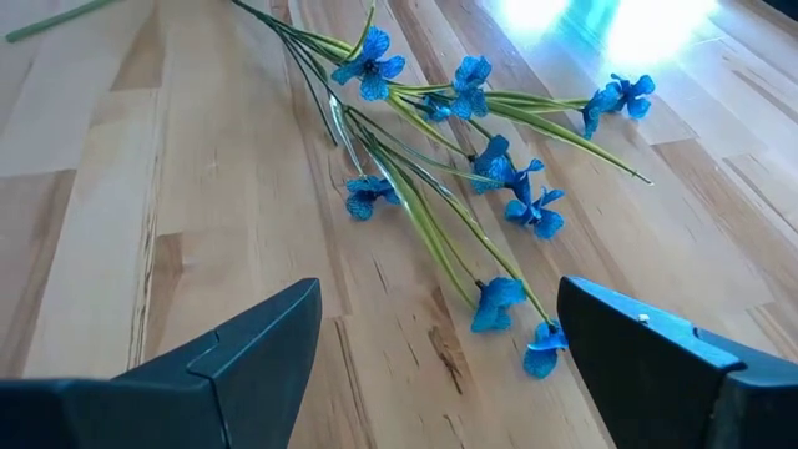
Could you estimate how far the dark-headed flower at pixel (375, 70) is from the fingertips of the gripper? A rough figure will do.

15 centimetres

